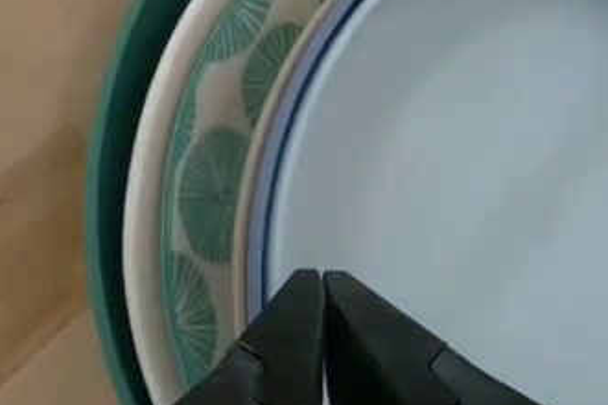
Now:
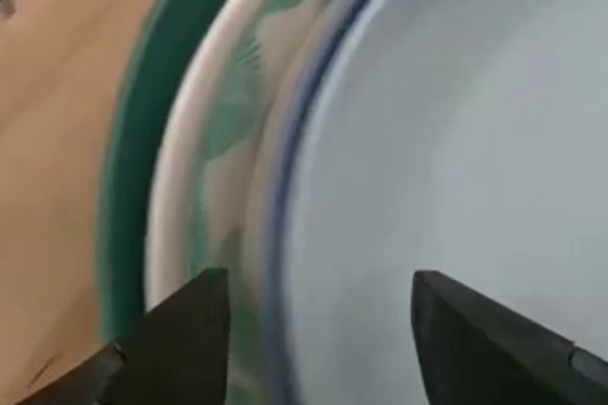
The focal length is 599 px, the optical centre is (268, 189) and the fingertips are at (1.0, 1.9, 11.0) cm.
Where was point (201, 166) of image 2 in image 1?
[203, 65]
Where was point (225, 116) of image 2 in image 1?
[234, 28]
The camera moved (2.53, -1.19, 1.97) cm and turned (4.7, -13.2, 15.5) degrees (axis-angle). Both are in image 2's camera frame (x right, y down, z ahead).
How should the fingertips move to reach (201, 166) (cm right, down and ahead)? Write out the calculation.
Same point in image 1: (203, 65)
Lens distortion: small
Corrected for the turn = (203, 65) rotated by (-4.7, 13.2, -15.5) degrees = (316, 118)
Disparity in x = 316 - 201 = 115 px
Pixels from centre = 316 - 268 = 48 px
Depth = (focal length × move right - pixels from centre × move ahead) / disparity = (599 × 2.53 - 48 × 1.97) / 115 = (1515.47 - 94.56) / 115 = 1420.91 / 115 = 12.4 cm
Right of the camera = (x - centre x) × depth / focal length = (201 - 268) × 12.4 / 599 = -1.4 cm
Down from the camera = (y - centre y) × depth / focal length = (166 - 189) × 12.4 / 599 = -0.5 cm
Offset = (right, down, depth) - fingertips = (-1.4, -0.5, 12.4) - (1.0, 1.9, 11.0) = (-2.4, -2.4, 1.4) cm
Is that point where the fingertips would close? no
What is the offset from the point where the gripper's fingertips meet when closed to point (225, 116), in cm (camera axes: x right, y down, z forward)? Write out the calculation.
Same point in image 1: (234, 28)
Lens distortion: small
Corrected for the turn = (234, 28) rotated by (-4.7, 13.2, -15.5) degrees = (336, 75)
Disparity in x = 336 - 225 = 111 px
Pixels from centre = 336 - 268 = 68 px
Depth = (focal length × move right - pixels from centre × move ahead) / disparity = (599 × 2.53 - 68 × 1.97) / 111 = (1515.47 - 133.96) / 111 = 1381.51 / 111 = 12.4 cm
Right of the camera = (x - centre x) × depth / focal length = (225 - 268) × 12.4 / 599 = -0.9 cm
Down from the camera = (y - centre y) × depth / focal length = (116 - 189) × 12.4 / 599 = -1.5 cm
Offset = (right, down, depth) - fingertips = (-0.9, -1.5, 12.4) - (1.0, 1.9, 11.0) = (-1.9, -3.4, 1.4) cm
Is that point where the fingertips would close? no
